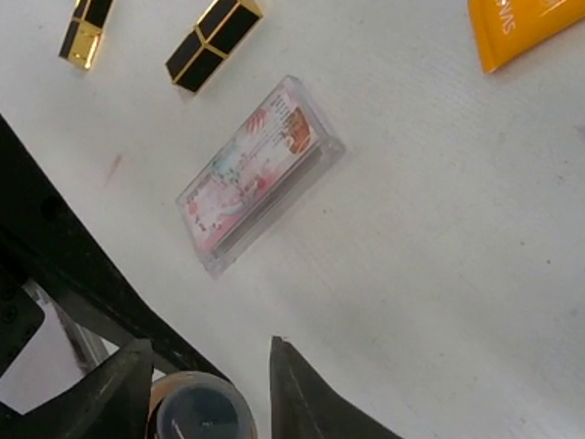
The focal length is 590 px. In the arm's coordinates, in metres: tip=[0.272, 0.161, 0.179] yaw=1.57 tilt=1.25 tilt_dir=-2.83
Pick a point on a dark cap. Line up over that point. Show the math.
Dark cap: pixel (201, 433)
Spot straight below the gripper: (469, 387)
Gap right in the picture: about -0.003 m
Gap up in the picture: about -0.020 m
Picture right, in the arm's axes = (cos(yaw), sin(yaw)) = (cos(1.57), sin(1.57)) = (0.001, 1.000)
Picture up, in the arm's axes = (-sin(yaw), cos(yaw)) = (-1.000, 0.001)
Move = gap right * picture right + gap up * picture up = -0.003 * (0.001, 1.000) + (-0.020) * (-1.000, 0.001) = (0.020, -0.003) m
Goal = tip + move = (0.272, 0.161) + (0.020, -0.003) = (0.292, 0.158) m
Distance to move = sqrt(0.020^2 + (-0.003)^2) = 0.02022 m
Lined up to begin with (within 0.02 m)? 0.02022 >= 0.02, so no
